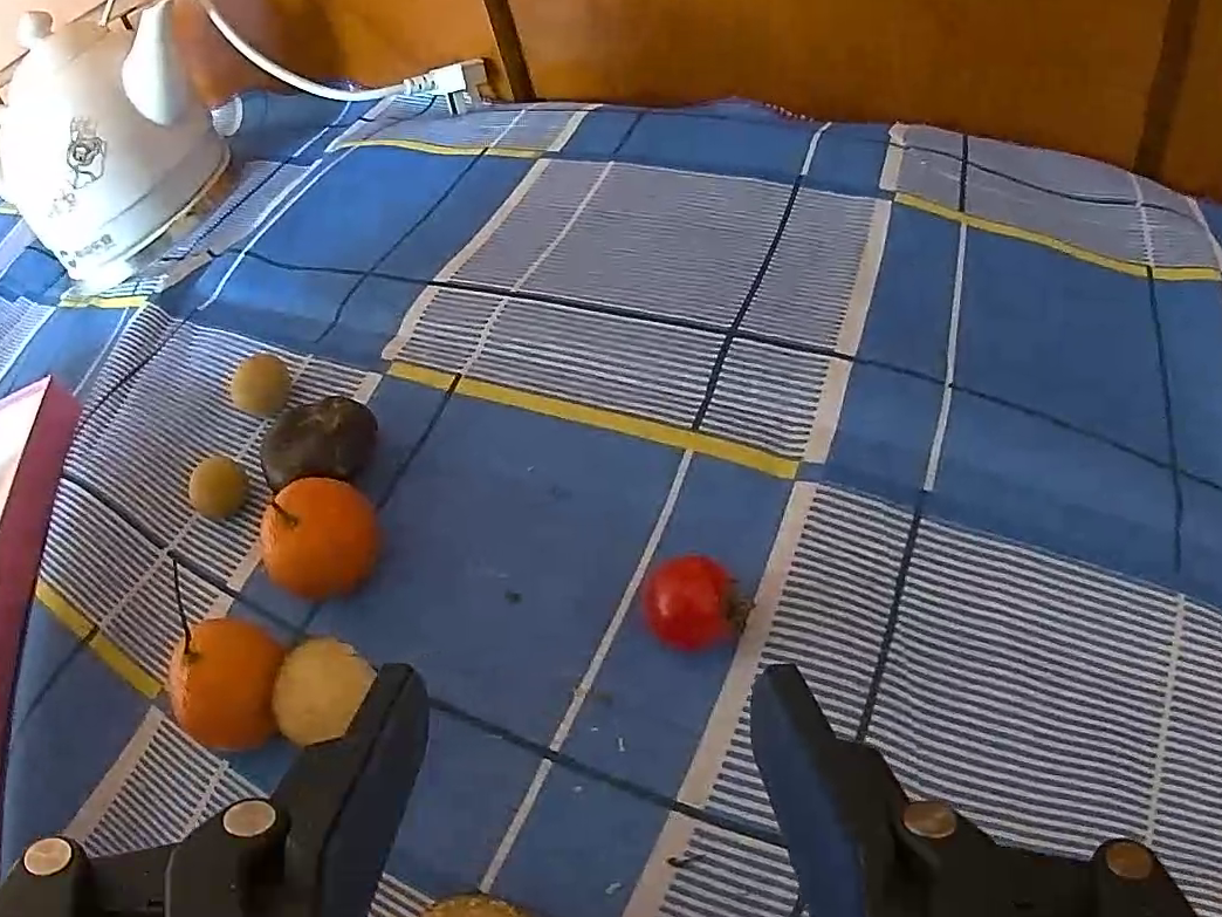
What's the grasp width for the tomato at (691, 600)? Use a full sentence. Width-wise, the tomato at (691, 600) comes in at 25 mm.
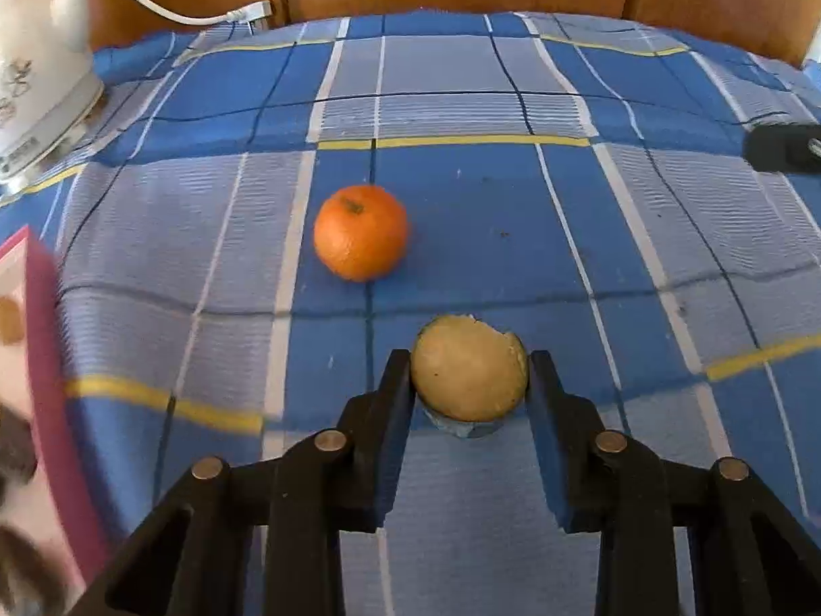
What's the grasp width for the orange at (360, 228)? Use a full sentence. Width-wise, the orange at (360, 228) comes in at 38 mm.
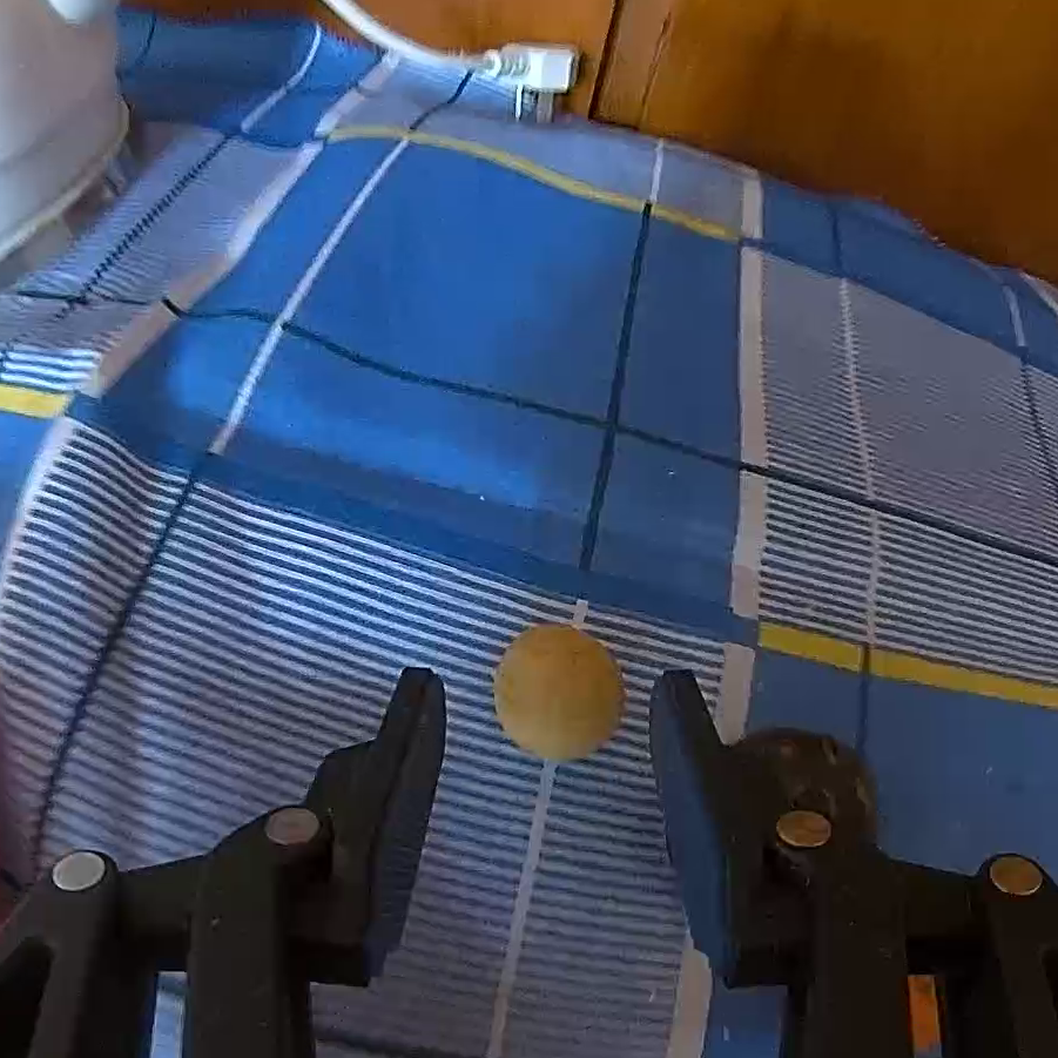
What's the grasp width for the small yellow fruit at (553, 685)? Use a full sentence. Width-wise, the small yellow fruit at (553, 685) comes in at 25 mm.
